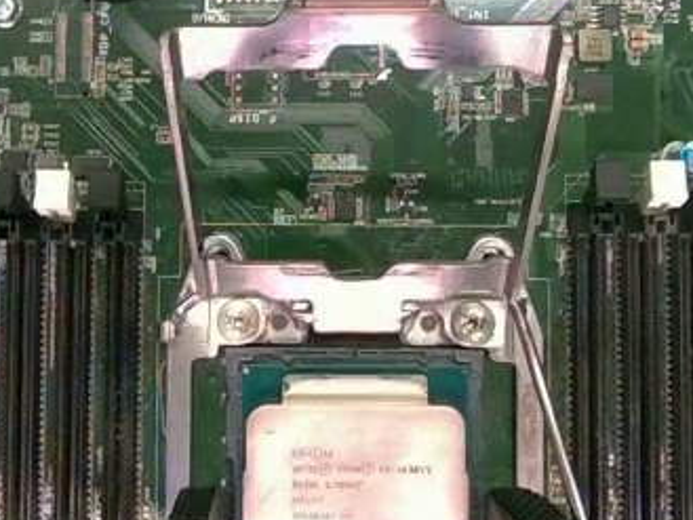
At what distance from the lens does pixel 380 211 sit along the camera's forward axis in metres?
0.172

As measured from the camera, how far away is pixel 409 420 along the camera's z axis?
16.5 cm

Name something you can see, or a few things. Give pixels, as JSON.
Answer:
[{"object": "cpu cover", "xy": [363, 41]}]

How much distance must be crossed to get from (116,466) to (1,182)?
62 mm

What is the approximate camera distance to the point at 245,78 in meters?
0.171

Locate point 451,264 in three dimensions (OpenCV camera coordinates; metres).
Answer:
(0.021, 0.001, 0.166)

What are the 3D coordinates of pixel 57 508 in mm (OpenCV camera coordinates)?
(-59, 50, 170)

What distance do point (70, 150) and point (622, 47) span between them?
0.117 metres

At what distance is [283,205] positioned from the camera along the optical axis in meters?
0.172

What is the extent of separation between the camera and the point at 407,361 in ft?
0.550

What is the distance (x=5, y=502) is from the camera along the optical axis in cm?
17.0

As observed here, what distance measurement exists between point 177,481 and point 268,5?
10.0cm

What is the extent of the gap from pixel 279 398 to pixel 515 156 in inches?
2.70

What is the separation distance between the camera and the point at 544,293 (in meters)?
0.173

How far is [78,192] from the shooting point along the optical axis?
0.522 ft
